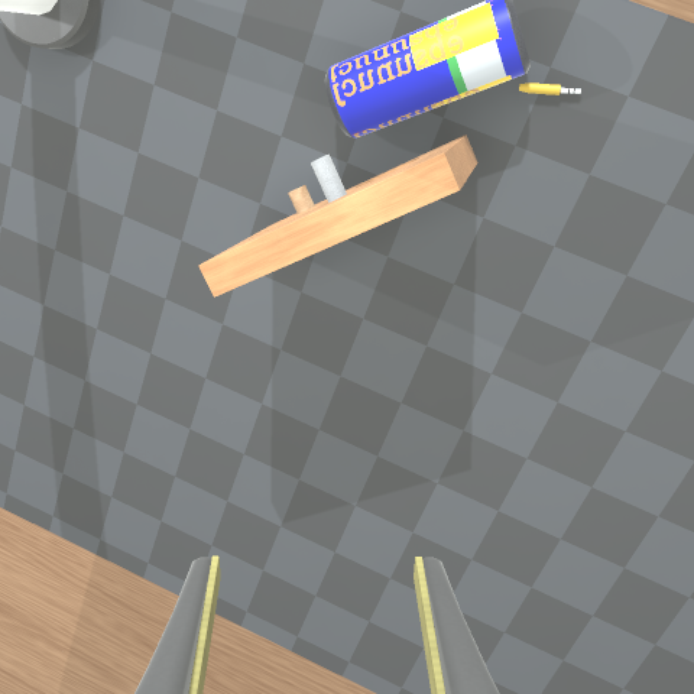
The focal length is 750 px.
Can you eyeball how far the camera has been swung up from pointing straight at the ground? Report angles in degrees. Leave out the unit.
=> 23
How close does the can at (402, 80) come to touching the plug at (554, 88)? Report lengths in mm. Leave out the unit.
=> 12
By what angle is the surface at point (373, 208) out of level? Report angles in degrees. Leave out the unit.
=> 0
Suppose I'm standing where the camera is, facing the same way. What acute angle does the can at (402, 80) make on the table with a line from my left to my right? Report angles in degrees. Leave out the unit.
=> 20
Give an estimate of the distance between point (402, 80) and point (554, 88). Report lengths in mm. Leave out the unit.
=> 110
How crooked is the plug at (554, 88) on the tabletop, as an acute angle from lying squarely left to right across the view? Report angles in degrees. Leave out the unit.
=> 5
